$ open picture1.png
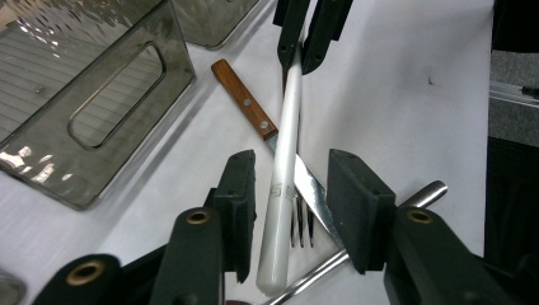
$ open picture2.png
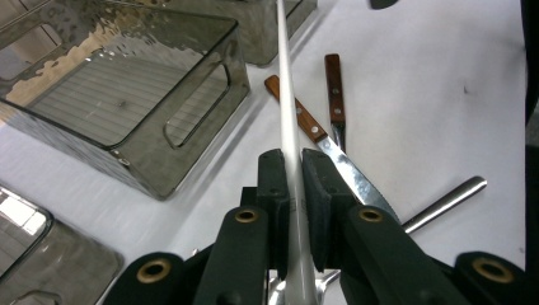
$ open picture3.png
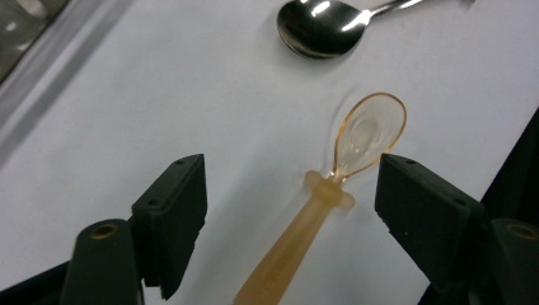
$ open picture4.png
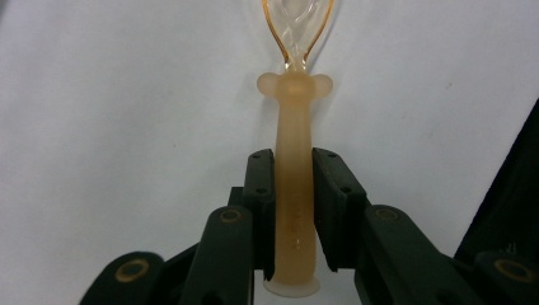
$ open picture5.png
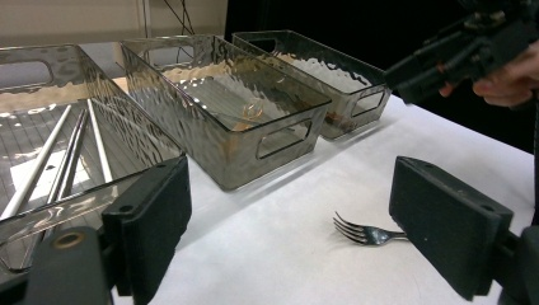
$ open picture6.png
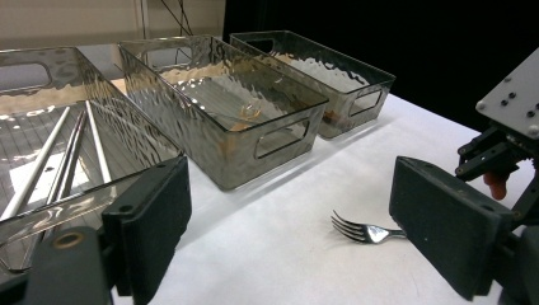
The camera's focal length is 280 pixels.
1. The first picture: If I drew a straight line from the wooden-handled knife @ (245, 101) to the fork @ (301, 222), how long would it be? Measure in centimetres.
10.6 cm
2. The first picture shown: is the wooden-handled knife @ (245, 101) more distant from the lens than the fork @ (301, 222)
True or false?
True
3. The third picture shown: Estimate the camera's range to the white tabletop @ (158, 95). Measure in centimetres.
14.4 cm
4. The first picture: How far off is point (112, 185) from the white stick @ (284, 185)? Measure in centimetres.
15.0 cm
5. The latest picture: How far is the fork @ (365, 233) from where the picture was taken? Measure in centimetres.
27.3 cm
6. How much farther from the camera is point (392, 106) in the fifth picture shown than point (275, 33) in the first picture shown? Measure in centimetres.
25.5 cm
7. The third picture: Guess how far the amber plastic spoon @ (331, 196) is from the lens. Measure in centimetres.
13.9 cm
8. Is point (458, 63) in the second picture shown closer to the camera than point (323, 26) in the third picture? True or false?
False
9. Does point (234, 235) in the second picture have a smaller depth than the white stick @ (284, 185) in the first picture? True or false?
True
